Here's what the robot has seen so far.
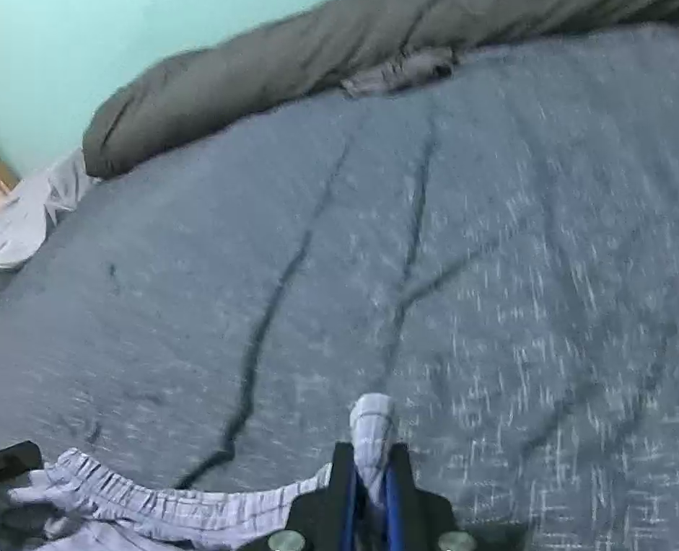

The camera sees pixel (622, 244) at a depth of 10.0 inches.
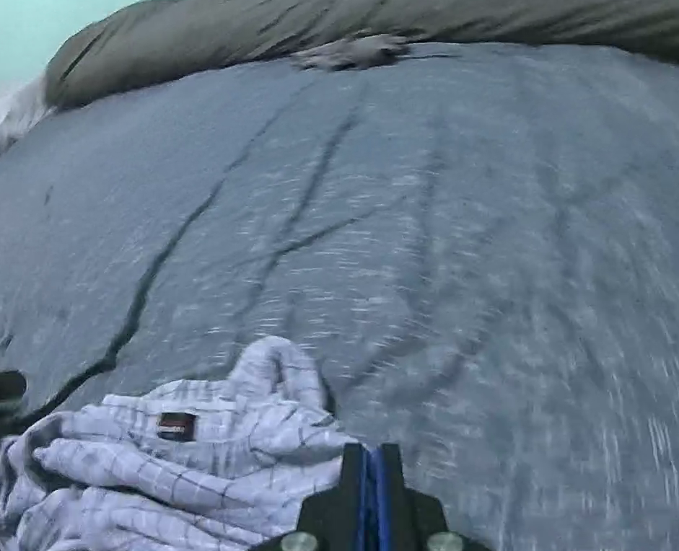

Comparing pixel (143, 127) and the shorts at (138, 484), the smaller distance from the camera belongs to the shorts at (138, 484).
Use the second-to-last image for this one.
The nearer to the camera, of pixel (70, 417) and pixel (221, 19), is pixel (70, 417).
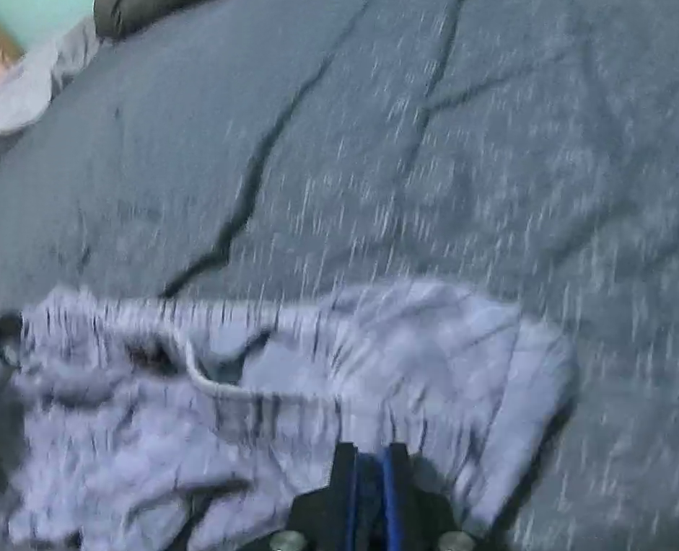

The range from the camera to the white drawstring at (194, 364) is 6.5 inches.
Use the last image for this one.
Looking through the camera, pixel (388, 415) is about 5.0 inches away.
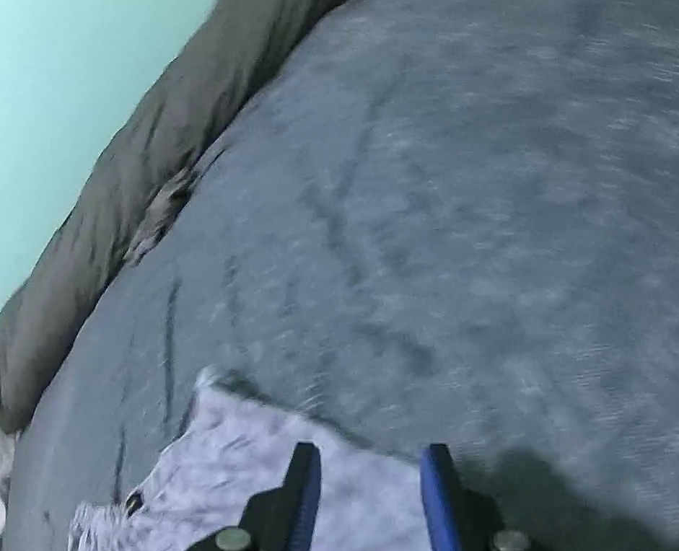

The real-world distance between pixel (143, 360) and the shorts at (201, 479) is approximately 10.5 inches.
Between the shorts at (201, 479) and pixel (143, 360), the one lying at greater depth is pixel (143, 360).
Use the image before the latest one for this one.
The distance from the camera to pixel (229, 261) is 10.0 inches.
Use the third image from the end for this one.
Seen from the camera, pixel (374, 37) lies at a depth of 27.5 inches.
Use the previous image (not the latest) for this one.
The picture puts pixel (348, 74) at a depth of 13.2 inches.
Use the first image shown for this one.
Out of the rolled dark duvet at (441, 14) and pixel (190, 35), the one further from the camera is pixel (190, 35).
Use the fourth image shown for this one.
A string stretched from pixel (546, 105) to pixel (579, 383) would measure 6.0 inches.
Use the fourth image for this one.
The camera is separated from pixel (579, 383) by 4.9 inches.
